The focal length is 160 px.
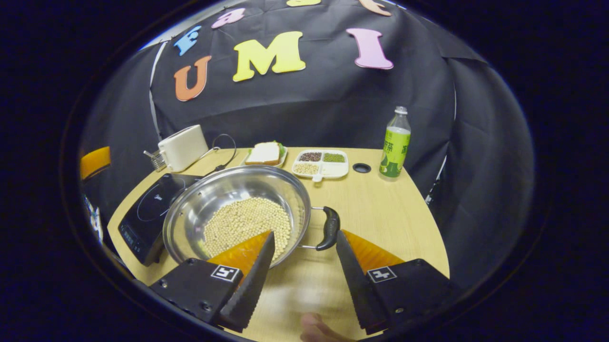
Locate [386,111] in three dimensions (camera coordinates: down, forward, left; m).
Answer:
(-0.310, 0.541, -0.349)

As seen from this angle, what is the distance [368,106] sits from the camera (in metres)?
0.548

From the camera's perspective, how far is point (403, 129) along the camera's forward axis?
0.879 feet

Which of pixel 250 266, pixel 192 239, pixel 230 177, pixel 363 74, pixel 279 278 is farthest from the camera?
pixel 363 74

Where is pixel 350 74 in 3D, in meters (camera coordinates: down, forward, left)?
(-0.468, 0.479, -0.185)

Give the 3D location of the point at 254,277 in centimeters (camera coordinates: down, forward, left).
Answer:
(7.2, 7.0, 3.2)

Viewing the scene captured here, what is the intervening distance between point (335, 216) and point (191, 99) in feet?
3.124

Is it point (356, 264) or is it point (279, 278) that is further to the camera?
point (279, 278)

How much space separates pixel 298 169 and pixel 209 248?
0.317 metres

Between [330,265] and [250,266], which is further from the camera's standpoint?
[330,265]

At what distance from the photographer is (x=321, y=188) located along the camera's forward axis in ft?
1.187

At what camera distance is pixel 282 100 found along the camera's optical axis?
0.591 metres

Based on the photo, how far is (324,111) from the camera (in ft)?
1.962

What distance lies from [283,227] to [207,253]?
0.484 ft

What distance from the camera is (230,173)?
307 mm

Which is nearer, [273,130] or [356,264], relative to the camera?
[356,264]

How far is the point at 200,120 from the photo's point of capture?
2.160 feet

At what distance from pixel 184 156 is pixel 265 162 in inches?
15.54

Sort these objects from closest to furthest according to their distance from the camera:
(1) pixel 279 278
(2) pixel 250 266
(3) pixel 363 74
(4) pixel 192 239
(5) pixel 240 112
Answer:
(2) pixel 250 266
(1) pixel 279 278
(4) pixel 192 239
(3) pixel 363 74
(5) pixel 240 112

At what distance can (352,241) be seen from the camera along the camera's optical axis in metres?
0.116

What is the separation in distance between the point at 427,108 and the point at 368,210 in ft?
1.974

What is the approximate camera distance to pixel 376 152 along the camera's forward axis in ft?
1.672

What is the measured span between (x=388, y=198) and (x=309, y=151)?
0.320 m
